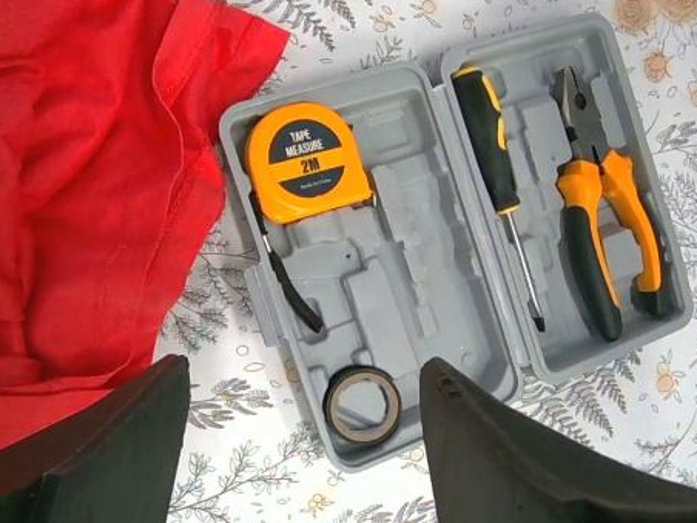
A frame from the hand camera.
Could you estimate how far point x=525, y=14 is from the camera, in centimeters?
The estimated depth of point x=525, y=14 from the camera is 38.5 centimeters.

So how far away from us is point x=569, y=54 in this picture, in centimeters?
The camera sees point x=569, y=54 at a depth of 38.1 centimeters.

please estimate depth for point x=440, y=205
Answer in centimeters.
Looking through the camera, point x=440, y=205 is about 35.0 centimeters away.

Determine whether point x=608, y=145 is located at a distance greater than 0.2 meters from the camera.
Yep

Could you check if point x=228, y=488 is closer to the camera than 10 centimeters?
Nope

